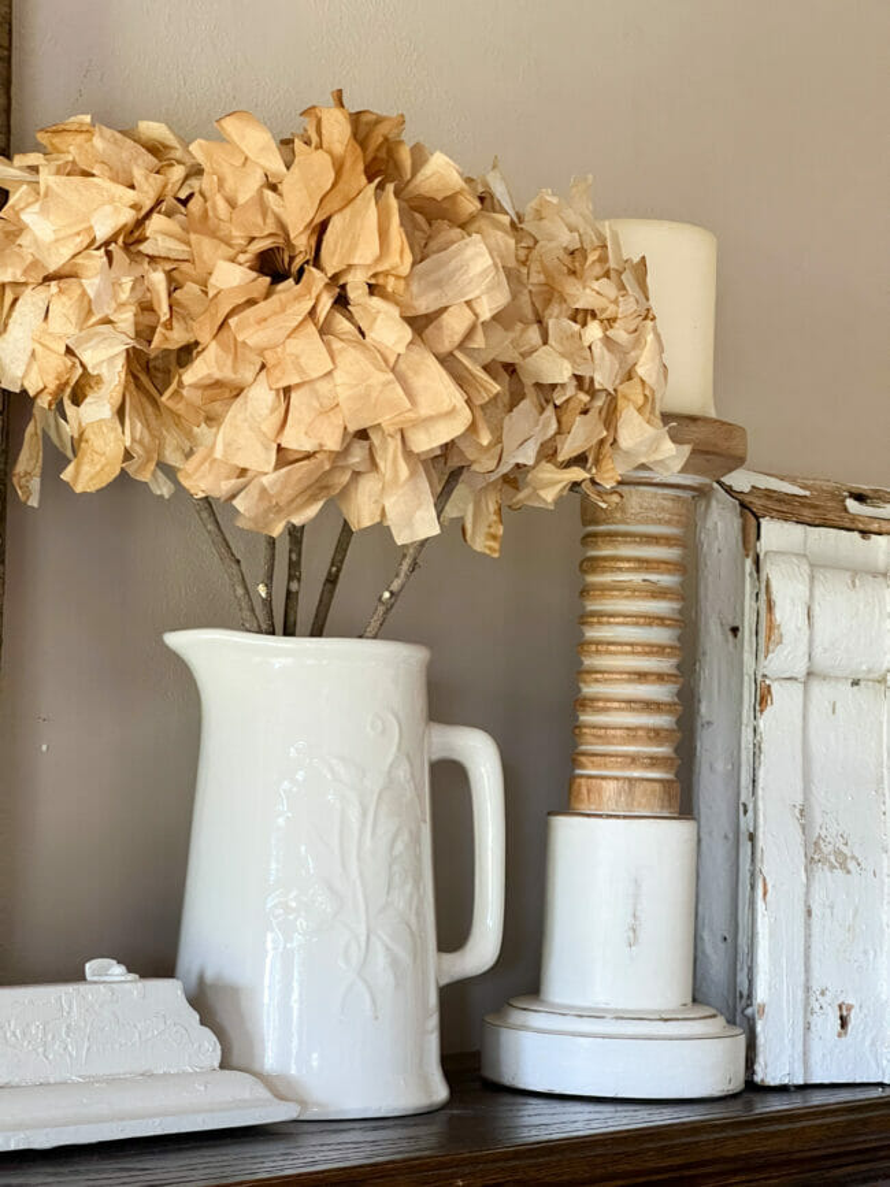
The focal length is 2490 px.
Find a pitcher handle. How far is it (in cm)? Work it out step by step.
Pixel: (485, 848)
Endpoints: (474, 730), (479, 971)
Size in the image = √((479 - 474)² + (971 - 730)²) = 241 px
Real size ≈ 14.1 cm
Depth = focal length × real size / size in the image = 2490 × 14.1 / 241 = 145.7 cm
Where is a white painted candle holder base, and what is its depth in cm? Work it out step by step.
Pixel: (616, 974)
Endpoints: (611, 1094), (622, 818)
Size in the image = √((622 - 611)² + (1094 - 818)²) = 276 px
Real size ≈ 16.5 cm
Depth = focal length × real size / size in the image = 2490 × 16.5 / 276 = 148.9 cm
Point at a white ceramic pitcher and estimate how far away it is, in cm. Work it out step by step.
Pixel: (329, 868)
Endpoints: (308, 642), (349, 1115)
Size in the image = √((349 - 308)² + (1115 - 642)²) = 475 px
Real size ≈ 26.1 cm
Depth = focal length × real size / size in the image = 2490 × 26.1 / 475 = 136.8 cm
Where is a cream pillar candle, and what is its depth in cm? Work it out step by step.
Pixel: (679, 304)
Endpoints: (660, 219), (701, 415)
Size in the image = √((701 - 660)² + (415 - 219)²) = 200 px
Real size ≈ 12.5 cm
Depth = focal length × real size / size in the image = 2490 × 12.5 / 200 = 155.6 cm
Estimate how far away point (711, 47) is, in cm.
183.6
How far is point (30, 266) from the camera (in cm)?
131.6
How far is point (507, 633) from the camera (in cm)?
167.1
